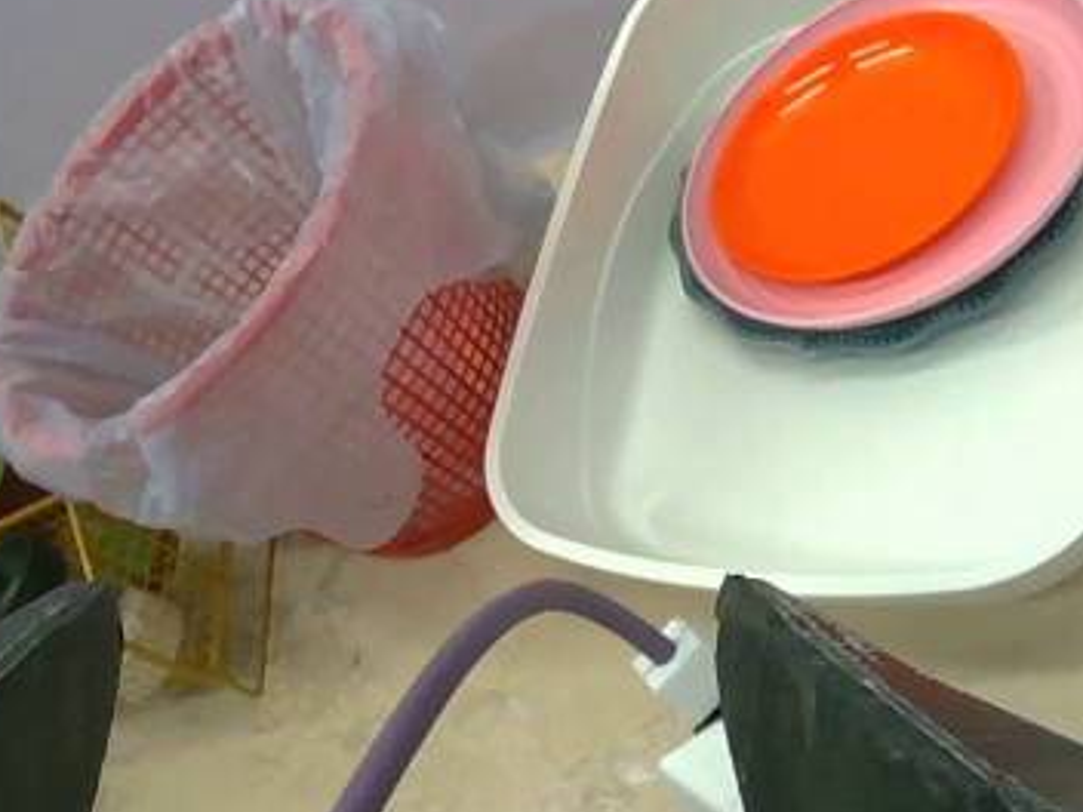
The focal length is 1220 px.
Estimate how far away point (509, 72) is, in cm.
75.7
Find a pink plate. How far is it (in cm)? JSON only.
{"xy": [1056, 29], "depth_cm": 51.7}
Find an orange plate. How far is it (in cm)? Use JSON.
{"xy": [878, 136], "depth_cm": 56.1}
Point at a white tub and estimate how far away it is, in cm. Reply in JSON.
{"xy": [675, 450], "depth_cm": 59.9}
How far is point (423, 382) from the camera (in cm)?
56.2
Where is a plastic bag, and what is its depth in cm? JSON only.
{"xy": [189, 321], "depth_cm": 69.0}
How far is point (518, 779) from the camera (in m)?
0.575
